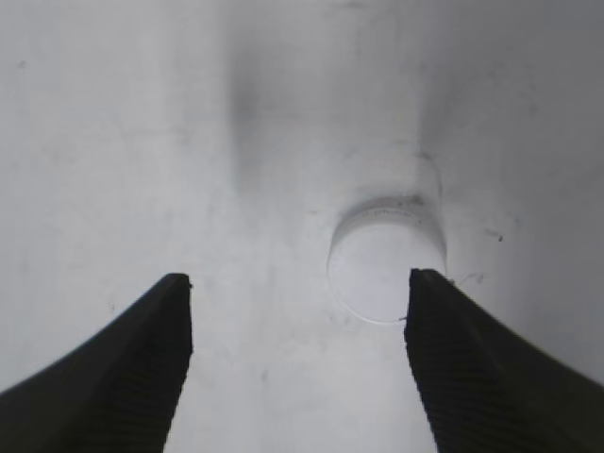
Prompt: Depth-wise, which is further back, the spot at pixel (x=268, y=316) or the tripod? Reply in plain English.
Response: I can't answer that: there isn't a tripod in the photo.

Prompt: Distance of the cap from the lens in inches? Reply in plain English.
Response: That's 6.0 inches.

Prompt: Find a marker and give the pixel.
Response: This photo doesn't show any marker.

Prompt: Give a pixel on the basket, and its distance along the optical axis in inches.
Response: I can't spot any basket.

